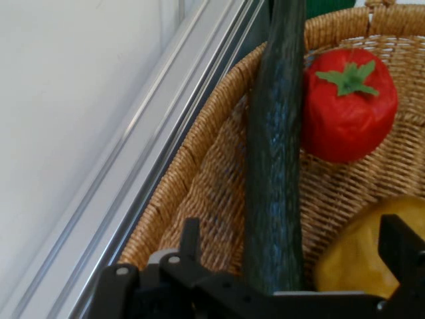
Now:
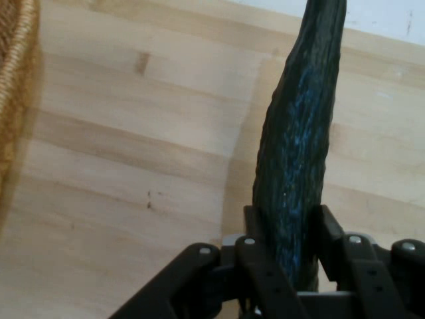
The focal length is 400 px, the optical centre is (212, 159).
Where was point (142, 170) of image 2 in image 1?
out of view
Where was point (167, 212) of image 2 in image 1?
out of view
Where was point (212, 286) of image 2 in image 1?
moved
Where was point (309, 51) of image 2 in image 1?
moved
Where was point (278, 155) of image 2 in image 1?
moved
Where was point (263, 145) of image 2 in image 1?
moved
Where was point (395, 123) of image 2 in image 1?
out of view
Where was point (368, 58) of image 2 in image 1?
out of view
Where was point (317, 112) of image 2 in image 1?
moved
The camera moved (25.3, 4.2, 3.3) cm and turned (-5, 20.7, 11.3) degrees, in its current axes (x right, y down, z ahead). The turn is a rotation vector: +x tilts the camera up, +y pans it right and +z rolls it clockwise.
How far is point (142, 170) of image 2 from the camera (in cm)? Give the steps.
Match in image 1: out of view, so can't triangulate
Depth by eye ≈ 27.9 cm
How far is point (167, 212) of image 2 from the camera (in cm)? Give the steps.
Match in image 1: out of view, so can't triangulate
Depth by eye ≈ 26.8 cm
